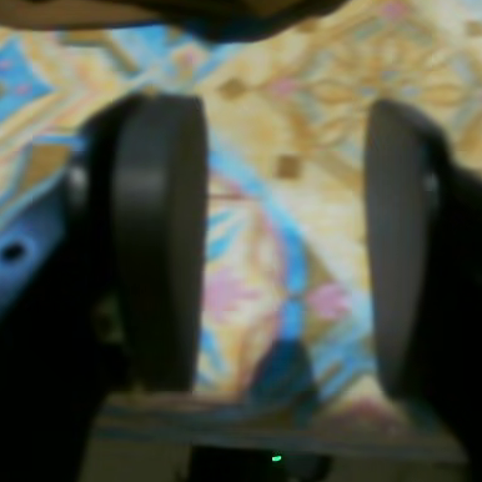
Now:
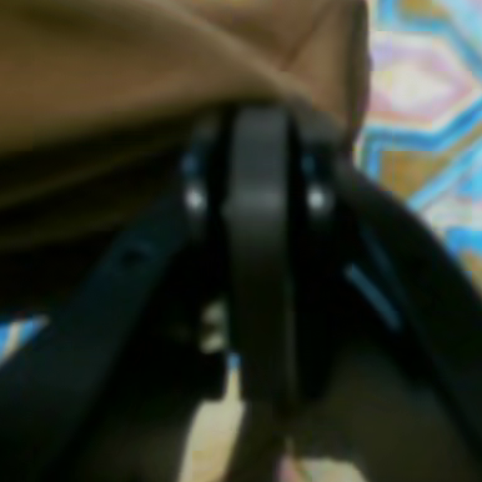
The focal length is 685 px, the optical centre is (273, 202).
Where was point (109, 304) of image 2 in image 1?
on the gripper
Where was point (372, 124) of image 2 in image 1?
out of view
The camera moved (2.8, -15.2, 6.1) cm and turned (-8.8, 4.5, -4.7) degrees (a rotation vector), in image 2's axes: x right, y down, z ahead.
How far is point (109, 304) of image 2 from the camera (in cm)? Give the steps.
Match in image 1: it moves with the camera, so can't triangulate
Depth ≈ 7.6 cm
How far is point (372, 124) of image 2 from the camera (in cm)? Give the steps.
Match in image 1: out of view, so can't triangulate
Depth ≈ 17.5 cm
